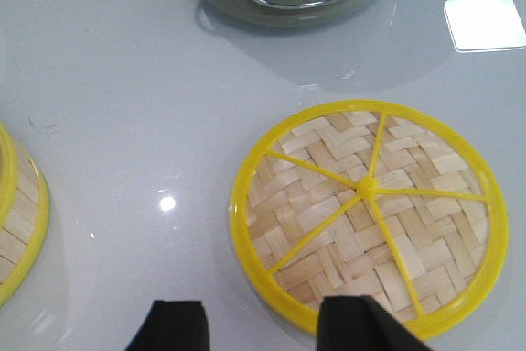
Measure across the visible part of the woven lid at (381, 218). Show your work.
Real size ~ 22.1 cm
Edge pixels: (229, 214), (507, 223)
Size in the image = sqrt((507 - 229)**2 + (223 - 214)**2) = 278 px
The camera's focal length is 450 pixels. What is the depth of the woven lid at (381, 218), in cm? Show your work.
Depth = focal length * real size / size in the image = 450 * 22.1 / 278 = 35.8 cm
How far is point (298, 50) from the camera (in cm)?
48.7
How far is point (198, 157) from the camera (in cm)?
43.1
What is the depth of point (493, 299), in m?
0.349
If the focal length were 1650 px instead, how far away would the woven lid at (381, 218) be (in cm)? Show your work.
Depth = focal length * real size / size in the image = 1650 * 22.1 / 278 = 131.2 cm
